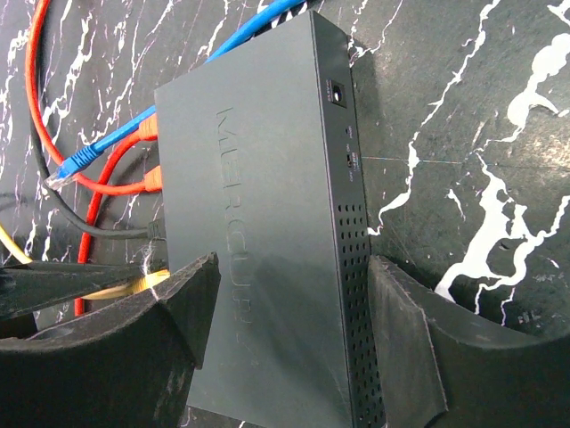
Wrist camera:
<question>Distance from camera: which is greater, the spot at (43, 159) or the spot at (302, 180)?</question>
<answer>the spot at (43, 159)</answer>
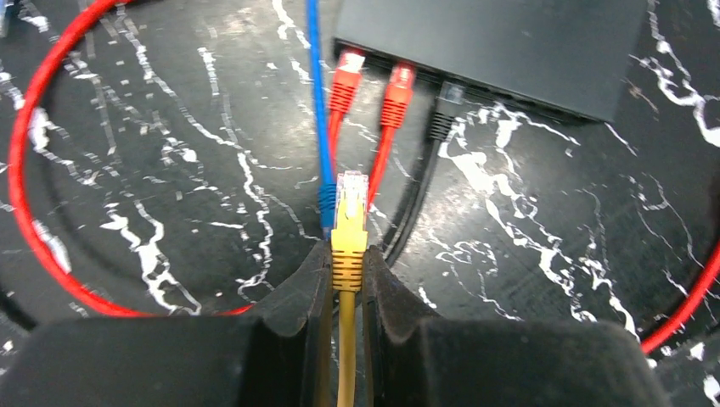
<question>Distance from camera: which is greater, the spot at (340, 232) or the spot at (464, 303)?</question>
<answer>the spot at (464, 303)</answer>
